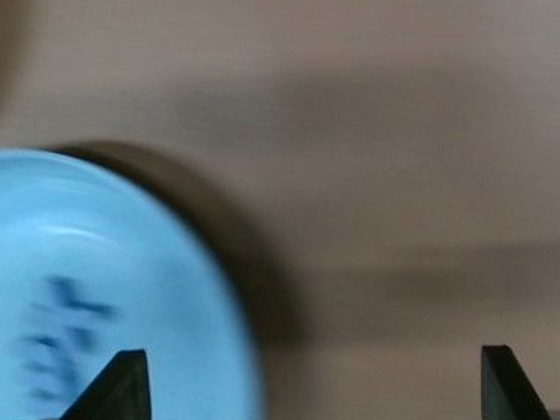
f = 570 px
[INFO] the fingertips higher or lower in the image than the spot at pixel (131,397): higher
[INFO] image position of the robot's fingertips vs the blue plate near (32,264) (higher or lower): lower
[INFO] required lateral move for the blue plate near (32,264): left
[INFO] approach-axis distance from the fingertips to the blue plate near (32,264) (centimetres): 9.9
